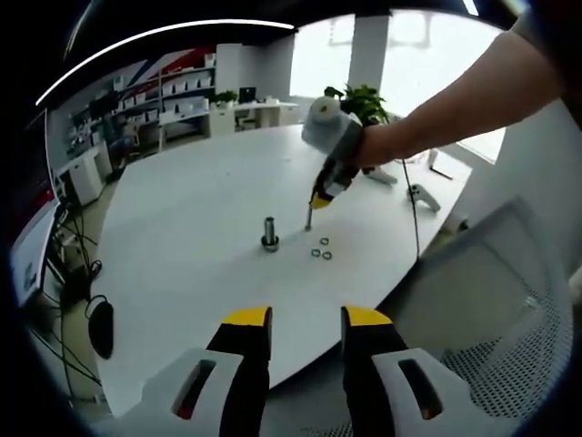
nearest to cam (the spot at pixel (393,314)|the spot at pixel (154,198)) = The spot at pixel (393,314)
the spot at pixel (214,74) camera range = 3636 mm
real distance the spot at pixel (393,314) to the spot at pixel (154,198) = 700 mm
camera-to-spot at pixel (251,233) distance = 401 mm
